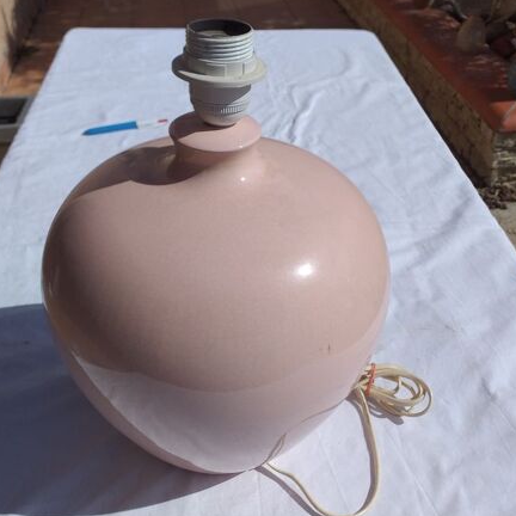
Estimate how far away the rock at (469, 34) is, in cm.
261.4
